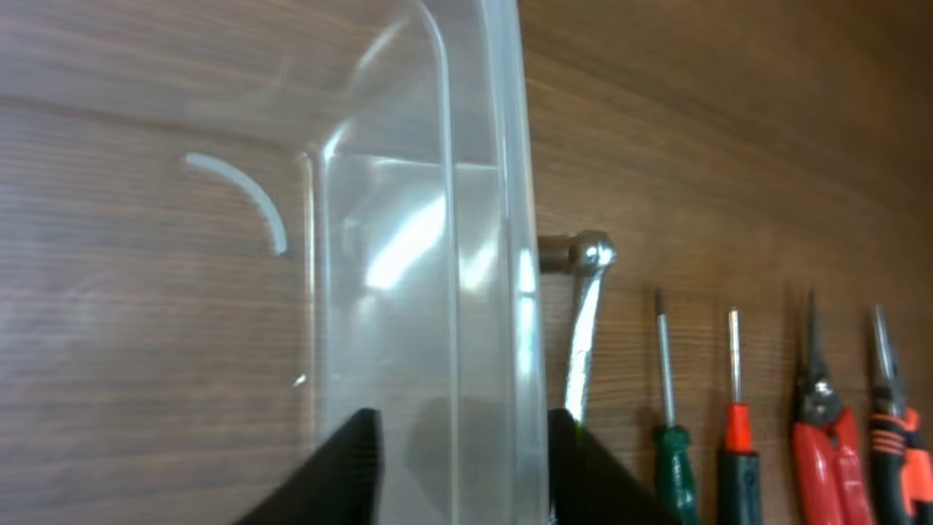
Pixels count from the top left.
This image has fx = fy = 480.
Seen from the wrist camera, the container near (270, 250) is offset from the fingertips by 6.3 centimetres left.
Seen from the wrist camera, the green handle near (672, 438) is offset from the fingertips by 9.5 centimetres right.
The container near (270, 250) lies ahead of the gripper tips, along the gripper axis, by 6.7 centimetres.
